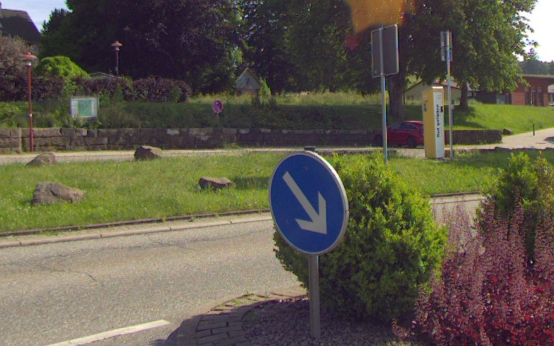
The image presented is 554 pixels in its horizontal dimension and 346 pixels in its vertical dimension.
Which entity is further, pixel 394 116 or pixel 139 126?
pixel 394 116

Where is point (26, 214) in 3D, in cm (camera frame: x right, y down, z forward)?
(-348, 55, 875)

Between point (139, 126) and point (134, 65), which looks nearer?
point (139, 126)

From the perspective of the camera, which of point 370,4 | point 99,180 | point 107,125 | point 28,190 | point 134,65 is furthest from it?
point 134,65

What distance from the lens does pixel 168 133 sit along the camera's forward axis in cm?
2812

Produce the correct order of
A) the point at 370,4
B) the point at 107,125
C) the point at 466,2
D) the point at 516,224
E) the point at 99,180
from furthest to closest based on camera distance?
the point at 466,2 > the point at 370,4 > the point at 107,125 > the point at 99,180 > the point at 516,224

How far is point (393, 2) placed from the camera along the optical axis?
131ft

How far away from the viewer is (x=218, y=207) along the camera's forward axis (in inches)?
392

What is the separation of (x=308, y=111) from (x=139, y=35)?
25.3m

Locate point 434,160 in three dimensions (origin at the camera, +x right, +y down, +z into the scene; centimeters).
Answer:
(388, -30, 1538)

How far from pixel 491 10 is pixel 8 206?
37857mm

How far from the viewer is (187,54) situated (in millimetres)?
59844

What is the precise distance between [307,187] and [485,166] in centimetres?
1249

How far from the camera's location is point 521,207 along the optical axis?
5375 millimetres

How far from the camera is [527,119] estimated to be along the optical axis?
182 feet

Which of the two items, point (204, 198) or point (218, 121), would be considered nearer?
point (204, 198)

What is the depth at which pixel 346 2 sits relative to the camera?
1547 inches

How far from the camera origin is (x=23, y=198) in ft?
31.8

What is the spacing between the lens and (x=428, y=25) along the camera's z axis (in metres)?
40.9

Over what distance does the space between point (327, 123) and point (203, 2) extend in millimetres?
32297

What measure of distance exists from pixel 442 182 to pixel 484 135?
2978cm

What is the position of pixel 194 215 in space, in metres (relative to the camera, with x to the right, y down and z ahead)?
(-1.24, 0.60, 9.52)

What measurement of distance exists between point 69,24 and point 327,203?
65.4 m
